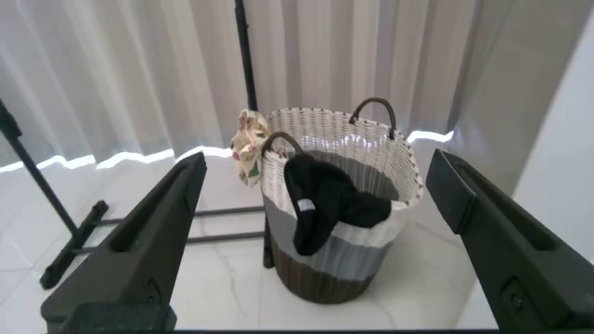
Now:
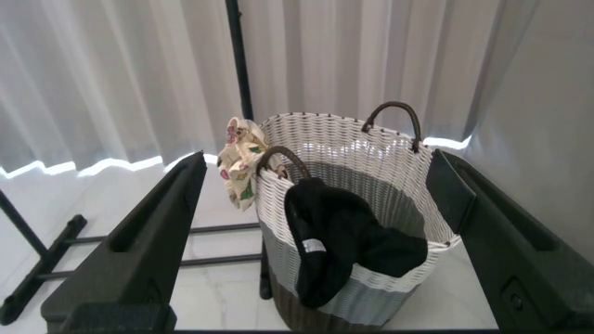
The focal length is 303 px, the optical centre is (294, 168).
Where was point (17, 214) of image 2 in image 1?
[54, 197]
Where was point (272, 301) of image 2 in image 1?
[274, 269]
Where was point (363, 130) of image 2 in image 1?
[350, 122]
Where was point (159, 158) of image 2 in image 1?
[170, 151]
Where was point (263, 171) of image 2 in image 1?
[267, 152]
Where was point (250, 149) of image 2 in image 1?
[257, 135]
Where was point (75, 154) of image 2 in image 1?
[94, 148]
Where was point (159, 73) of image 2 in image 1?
[170, 74]
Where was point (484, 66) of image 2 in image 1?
[464, 66]
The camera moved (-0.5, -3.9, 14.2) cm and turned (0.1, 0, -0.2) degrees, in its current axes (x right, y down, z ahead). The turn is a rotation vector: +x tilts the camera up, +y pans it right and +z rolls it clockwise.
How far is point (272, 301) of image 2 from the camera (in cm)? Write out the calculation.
Match in image 1: (274, 269)
Lens distortion: small
Without the rotation = (274, 269) rotated by (-0.1, 0, 0.2) degrees = (274, 270)
Shift in y = 270 − 301 = -31 px
Pixels from centre = 270 − 168 = 102 px
Depth = (focal length × move down − pixels from centre × move ahead) ÷ shift = (303 × (-3.9) − 102 × 14.2) ÷ (-31) = (-1181.7 − 1448.4) ÷ (-31) = -2630.1 ÷ (-31) = 84.8 cm
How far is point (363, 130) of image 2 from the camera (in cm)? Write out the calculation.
Match in image 1: (350, 122)
Lens distortion: small
Without the rotation = (350, 122) rotated by (-0.1, 0, 0.2) degrees = (350, 123)
Shift in x = 350 − 363 = -13 px
Pixels from centre = 350 − 294 = 56 px
Depth = (focal length × move right − pixels from centre × move ahead) ÷ shift = (303 × (-0.5) − 56 × 14.2) ÷ (-13) = (-151.5 − 795.2) ÷ (-13) = -946.7 ÷ (-13) = 72.8 cm
